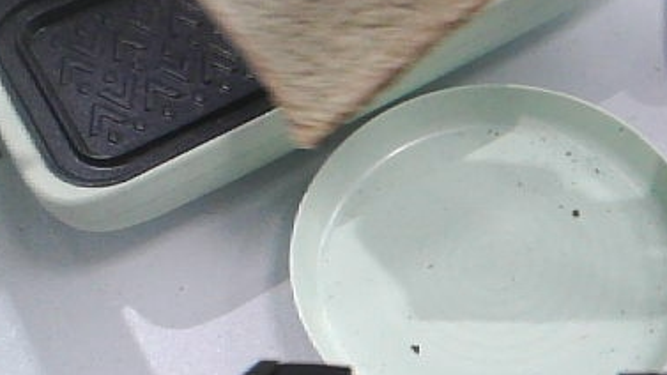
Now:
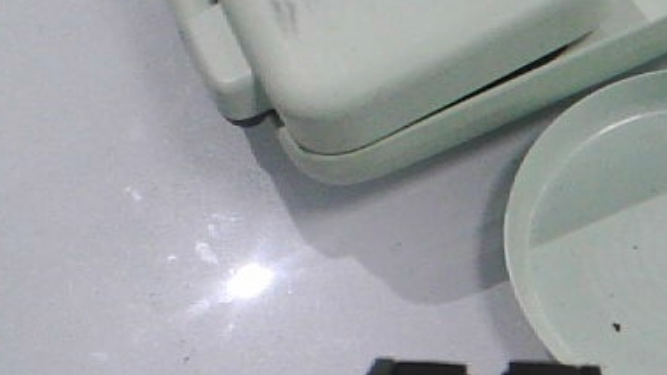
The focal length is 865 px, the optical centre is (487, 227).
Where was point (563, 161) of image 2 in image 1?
[352, 187]
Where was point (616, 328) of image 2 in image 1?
[415, 350]
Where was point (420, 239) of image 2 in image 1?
[205, 281]
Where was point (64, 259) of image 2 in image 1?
out of view
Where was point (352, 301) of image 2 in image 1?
[131, 354]
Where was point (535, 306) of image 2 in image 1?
[327, 337]
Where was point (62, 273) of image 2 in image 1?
out of view
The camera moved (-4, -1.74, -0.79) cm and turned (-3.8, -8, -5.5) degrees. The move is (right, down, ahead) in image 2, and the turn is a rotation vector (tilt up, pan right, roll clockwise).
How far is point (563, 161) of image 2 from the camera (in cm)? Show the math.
Same point in image 1: (352, 187)
Lens distortion: small
Corrected for the turn = (352, 187) rotated by (3.8, 8, 5.5) degrees = (480, 123)
Parallax in x = 480 − 563 = -83 px
Pixels from centre = 480 − 487 = -7 px
Depth = (focal length × move right − pixels from centre × move ahead) / parallax = (865 × (-4) − (-7) × (-0.79)) / (-83) = (-3460 − 5.53) / (-83) = -3465.53 / (-83) = 41.8 cm
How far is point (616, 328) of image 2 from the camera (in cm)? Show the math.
Same point in image 1: (415, 350)
Lens distortion: small
Corrected for the turn = (415, 350) rotated by (3.8, 8, 5.5) degrees = (527, 290)
Parallax in x = 527 − 616 = -89 px
Pixels from centre = 527 − 487 = 40 px
Depth = (focal length × move right − pixels from centre × move ahead) / parallax = (865 × (-4) − 40 × (-0.79)) / (-89) = (-3460 − (-31.6)) / (-89) = -3428.4 / (-89) = 38.5 cm
